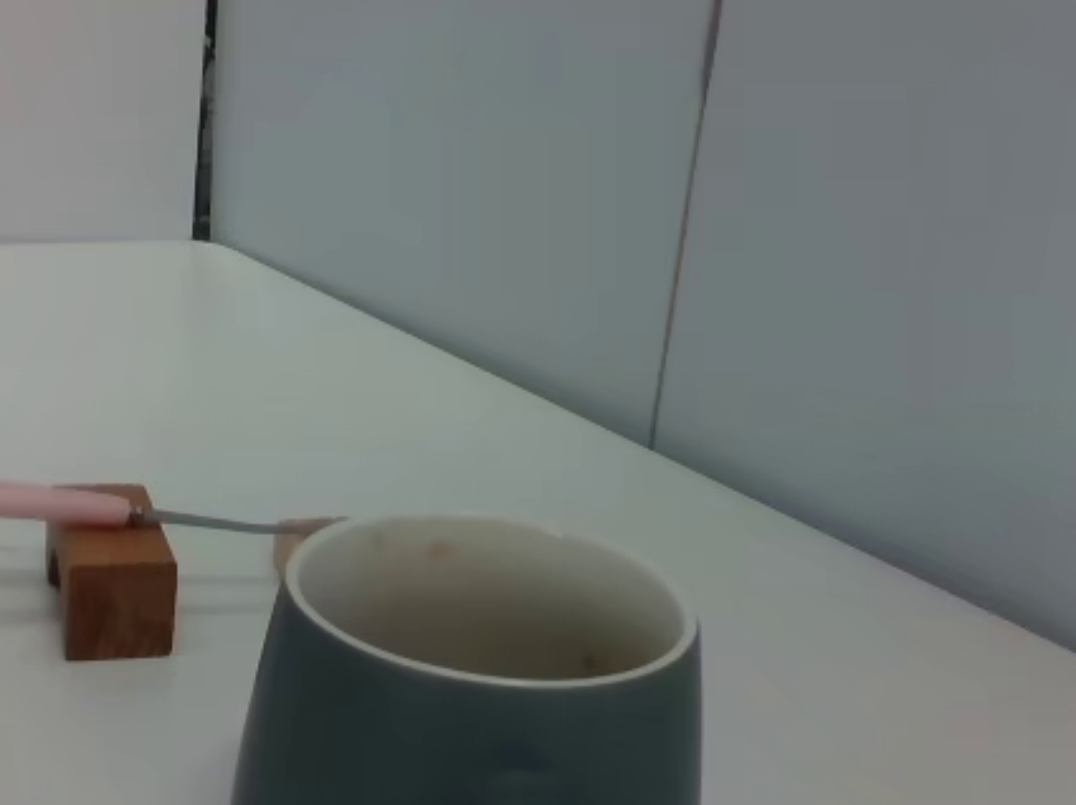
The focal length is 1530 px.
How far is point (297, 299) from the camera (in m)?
0.844
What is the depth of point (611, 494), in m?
0.604
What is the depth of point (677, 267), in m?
0.647
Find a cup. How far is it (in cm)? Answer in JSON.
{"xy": [467, 778], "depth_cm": 25.1}
